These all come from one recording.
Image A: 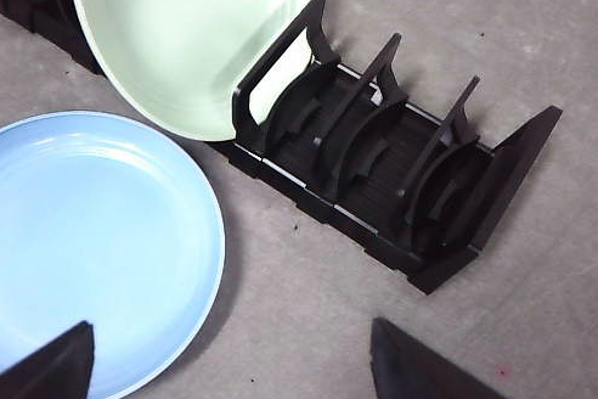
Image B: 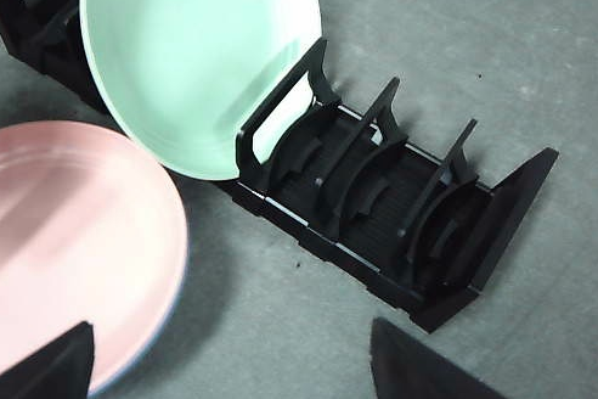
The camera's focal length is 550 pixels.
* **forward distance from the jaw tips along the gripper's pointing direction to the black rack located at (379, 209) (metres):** 0.268
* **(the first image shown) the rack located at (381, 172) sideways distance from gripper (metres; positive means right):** +0.107
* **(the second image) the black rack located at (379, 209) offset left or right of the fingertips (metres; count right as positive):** +0.107
